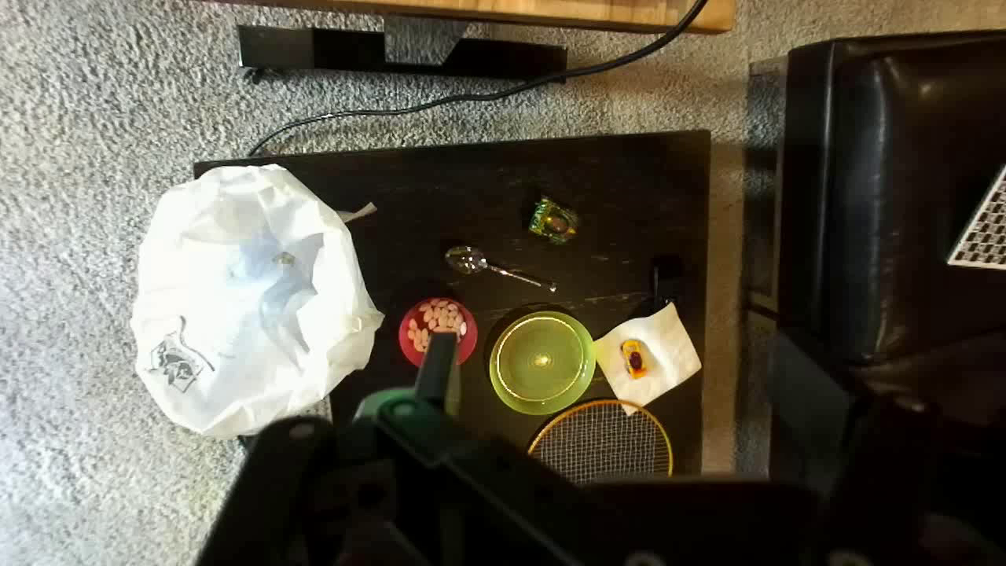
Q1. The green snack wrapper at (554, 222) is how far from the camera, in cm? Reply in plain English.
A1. The depth is 91.8 centimeters.

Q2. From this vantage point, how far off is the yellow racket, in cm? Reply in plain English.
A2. About 103.5 centimeters from the camera.

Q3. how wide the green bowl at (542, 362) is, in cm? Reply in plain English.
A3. I'd say 18.3 centimeters.

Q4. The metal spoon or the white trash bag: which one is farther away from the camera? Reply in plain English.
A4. Probably the metal spoon.

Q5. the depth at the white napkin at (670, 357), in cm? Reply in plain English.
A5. Maybe 101.2 centimeters.

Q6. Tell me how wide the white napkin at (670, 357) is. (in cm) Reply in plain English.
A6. 16.0 centimeters

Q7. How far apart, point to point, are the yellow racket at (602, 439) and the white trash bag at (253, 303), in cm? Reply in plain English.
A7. roughly 65.7 centimeters

